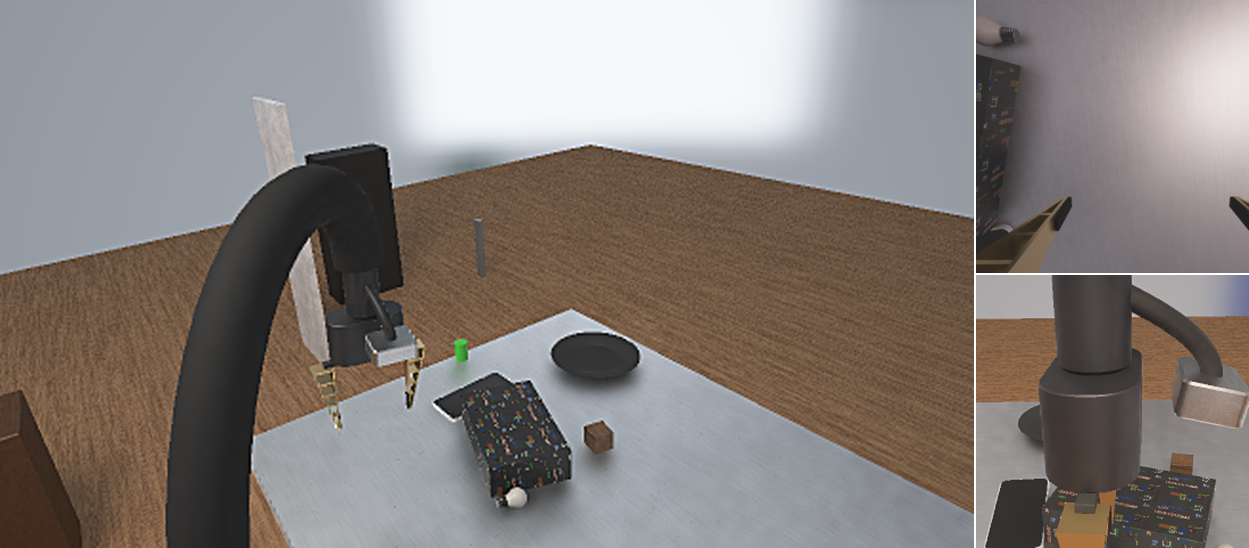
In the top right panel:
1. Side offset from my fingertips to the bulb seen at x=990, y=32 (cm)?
left: 14.7 cm
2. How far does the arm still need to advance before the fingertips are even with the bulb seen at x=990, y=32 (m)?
approximately 0.106 m
